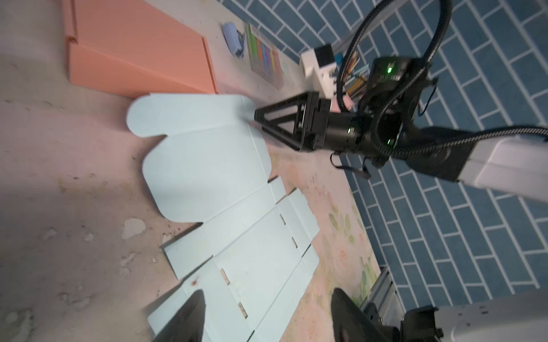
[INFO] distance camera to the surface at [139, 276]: 180 mm.
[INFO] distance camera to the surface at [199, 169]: 251 mm.
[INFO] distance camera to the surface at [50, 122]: 173 mm.
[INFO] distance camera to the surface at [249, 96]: 405 mm.
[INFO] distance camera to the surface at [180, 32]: 266 mm.
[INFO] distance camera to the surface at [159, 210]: 208 mm.
